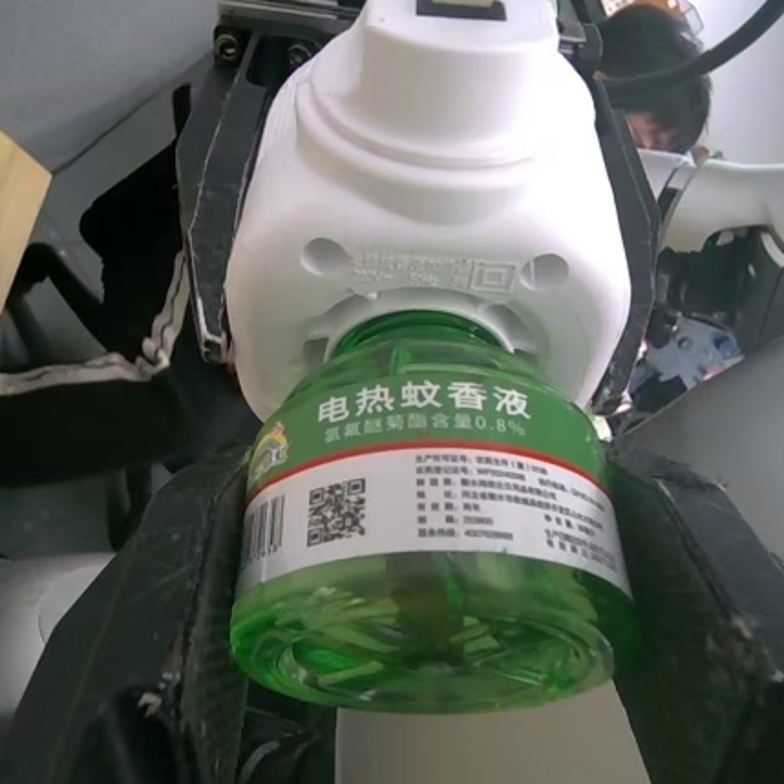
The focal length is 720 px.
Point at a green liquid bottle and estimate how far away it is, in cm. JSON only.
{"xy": [434, 569], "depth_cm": 6.2}
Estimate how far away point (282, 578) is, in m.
0.065
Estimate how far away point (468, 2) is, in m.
0.081
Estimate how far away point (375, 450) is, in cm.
6.8
